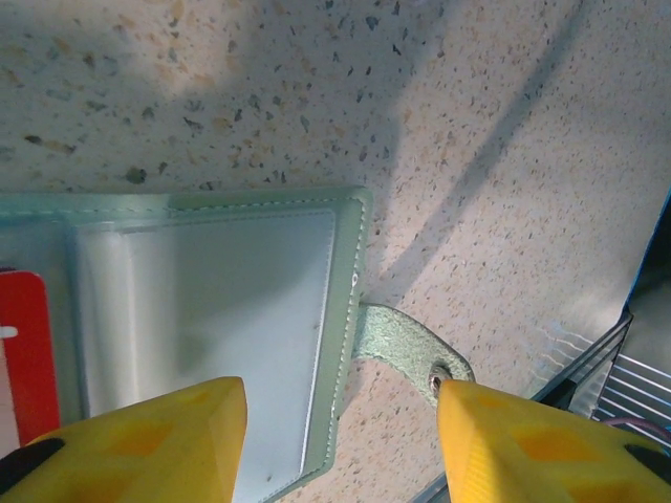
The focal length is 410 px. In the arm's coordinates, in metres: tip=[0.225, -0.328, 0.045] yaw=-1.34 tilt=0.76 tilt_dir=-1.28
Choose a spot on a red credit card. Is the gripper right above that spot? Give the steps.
Red credit card: pixel (24, 308)
Spot straight below the gripper: (272, 345)
Offset right in the picture ≈ -0.047 m
Offset up in the picture ≈ 0.035 m
Picture right, in the arm's axes = (cos(yaw), sin(yaw)) = (cos(-1.34), sin(-1.34)) = (0.229, -0.973)
Picture up, in the arm's axes = (-sin(yaw), cos(yaw)) = (0.973, 0.229)
Move = offset right × picture right + offset up × picture up = -0.047 × (0.229, -0.973) + 0.035 × (0.973, 0.229) = (0.023, 0.054) m
New position = tip + move = (0.225, -0.328) + (0.023, 0.054) = (0.248, -0.274) m
Distance to move = √(0.023² + 0.054²) = 0.059 m
Lined up (within 0.02 m)? 0.059 ≥ 0.02, so no
